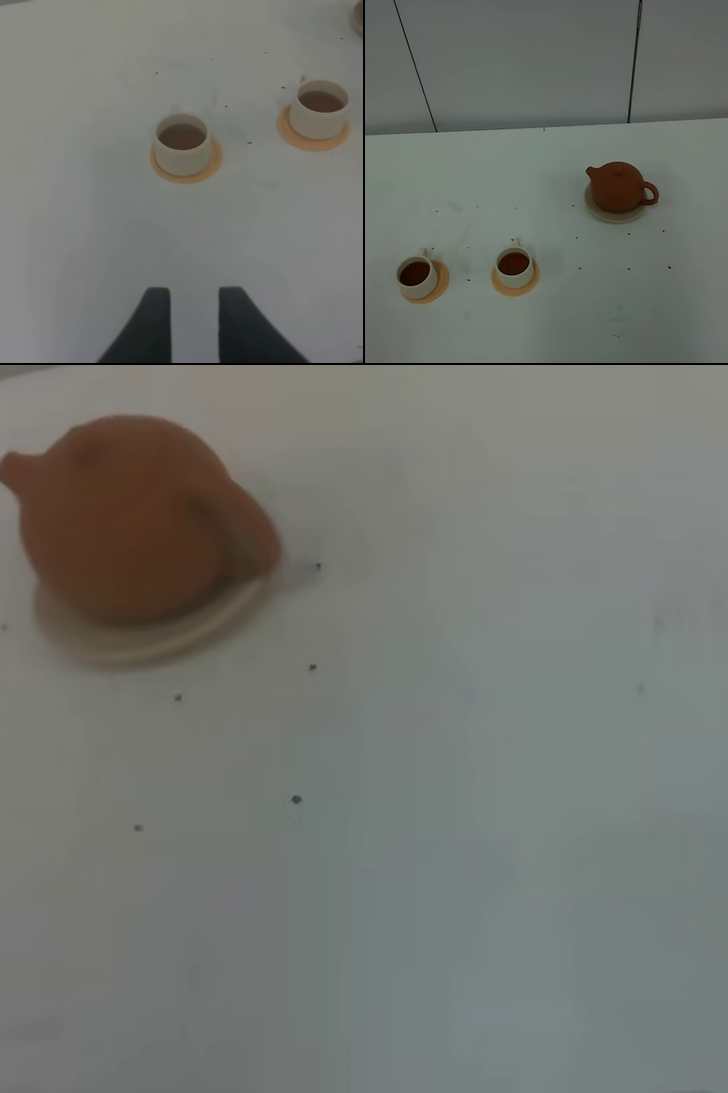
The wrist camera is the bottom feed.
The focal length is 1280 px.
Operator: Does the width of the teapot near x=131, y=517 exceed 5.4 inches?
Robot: No.
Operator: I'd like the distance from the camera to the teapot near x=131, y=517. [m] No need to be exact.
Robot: The teapot near x=131, y=517 sits about 0.50 meters away.
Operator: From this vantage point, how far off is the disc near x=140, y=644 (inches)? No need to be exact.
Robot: I'd estimate 21 inches.
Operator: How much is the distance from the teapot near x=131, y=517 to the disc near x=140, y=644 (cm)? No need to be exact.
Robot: approx 6 centimeters
